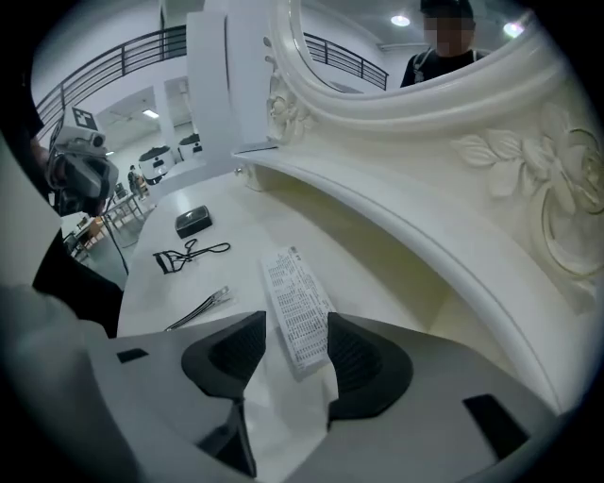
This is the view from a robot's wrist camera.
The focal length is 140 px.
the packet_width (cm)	4.8
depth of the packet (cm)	12.9
